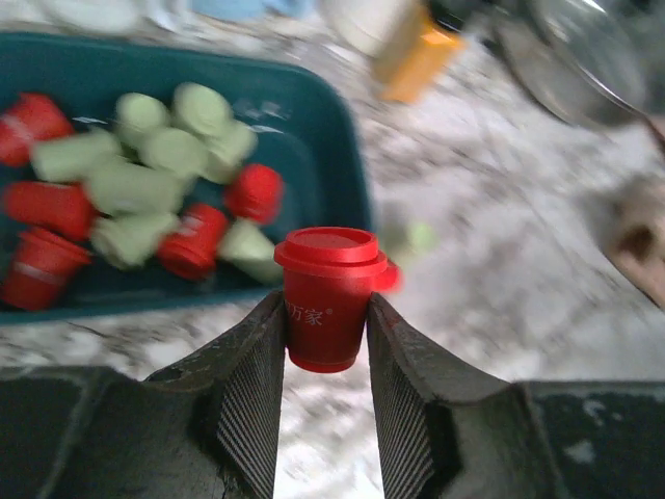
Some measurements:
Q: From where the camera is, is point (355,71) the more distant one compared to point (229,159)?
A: Yes.
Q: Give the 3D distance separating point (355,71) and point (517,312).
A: It comes to 278 mm.
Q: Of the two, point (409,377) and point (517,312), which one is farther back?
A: The farther one is point (517,312).
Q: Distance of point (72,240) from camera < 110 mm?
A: No.
